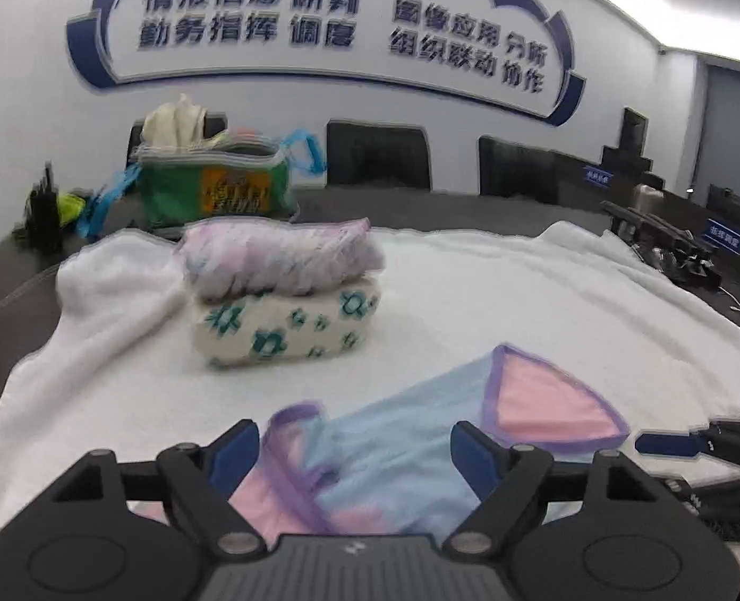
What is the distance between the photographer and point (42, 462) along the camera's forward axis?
19.1cm

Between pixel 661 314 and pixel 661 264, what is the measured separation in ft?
1.307

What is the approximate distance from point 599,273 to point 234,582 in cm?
78.0

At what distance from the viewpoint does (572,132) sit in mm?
3104

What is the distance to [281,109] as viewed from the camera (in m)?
2.326

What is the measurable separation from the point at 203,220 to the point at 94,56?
226.6cm

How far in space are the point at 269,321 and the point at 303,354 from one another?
4.6 cm

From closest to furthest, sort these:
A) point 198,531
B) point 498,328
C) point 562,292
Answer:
point 198,531 < point 498,328 < point 562,292

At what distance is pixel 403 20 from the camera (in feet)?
7.428

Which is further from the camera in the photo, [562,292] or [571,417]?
[562,292]

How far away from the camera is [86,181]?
2015mm

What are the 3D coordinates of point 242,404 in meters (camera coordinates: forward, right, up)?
(0.286, -0.098, -0.079)

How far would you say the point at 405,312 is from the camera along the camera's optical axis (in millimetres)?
448

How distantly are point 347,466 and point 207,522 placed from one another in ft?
0.602

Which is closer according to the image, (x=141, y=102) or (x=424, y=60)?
(x=141, y=102)

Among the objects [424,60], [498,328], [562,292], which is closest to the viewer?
[498,328]

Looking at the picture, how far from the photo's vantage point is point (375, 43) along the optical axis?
2.299m

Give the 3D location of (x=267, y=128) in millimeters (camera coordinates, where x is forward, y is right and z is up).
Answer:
(2350, -653, 1133)

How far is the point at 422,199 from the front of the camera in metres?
1.041

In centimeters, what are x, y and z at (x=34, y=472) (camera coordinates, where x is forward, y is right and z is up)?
(18.1, -23.4, -11.4)

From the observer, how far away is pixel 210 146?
61.0cm

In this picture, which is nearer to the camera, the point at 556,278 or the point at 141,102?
the point at 556,278

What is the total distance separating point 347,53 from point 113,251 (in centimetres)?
247.5
